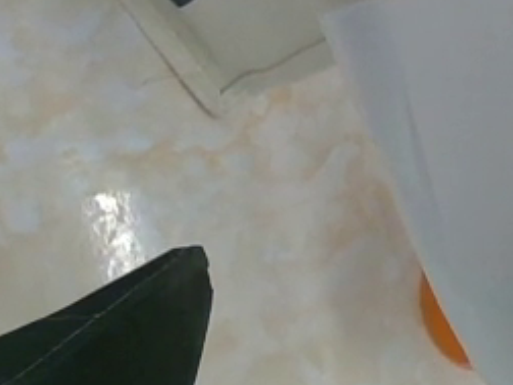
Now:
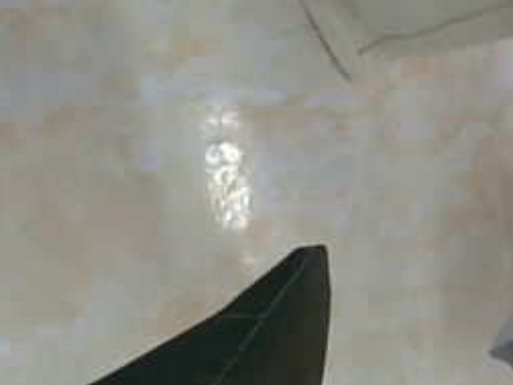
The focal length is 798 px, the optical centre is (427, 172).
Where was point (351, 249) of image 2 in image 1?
[239, 278]
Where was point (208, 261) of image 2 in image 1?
hidden
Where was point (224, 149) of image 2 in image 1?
[100, 200]
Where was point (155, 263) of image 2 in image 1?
hidden
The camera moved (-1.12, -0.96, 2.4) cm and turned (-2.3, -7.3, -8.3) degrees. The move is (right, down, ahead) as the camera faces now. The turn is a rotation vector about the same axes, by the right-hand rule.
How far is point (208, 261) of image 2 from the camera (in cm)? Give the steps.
Same point in image 1: hidden, so can't triangulate
Depth by eye ≈ 32.8 cm
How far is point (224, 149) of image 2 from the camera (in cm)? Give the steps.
Same point in image 1: (100, 200)
Lens distortion: small
With the camera's turn undone = (100, 200) rotated by (2.3, 7.3, 8.3) degrees = (215, 129)
Disparity in y = 129 − 149 = -20 px
Pixels from centre = 129 − 172 = -43 px
Depth = (focal length × move down − pixels from centre × move ahead) / disparity = (798 × (-0.96) − (-43) × 2.4) / (-20) = (-766.08 − (-103.2)) / (-20) = -662.88 / (-20) = 33.1 cm
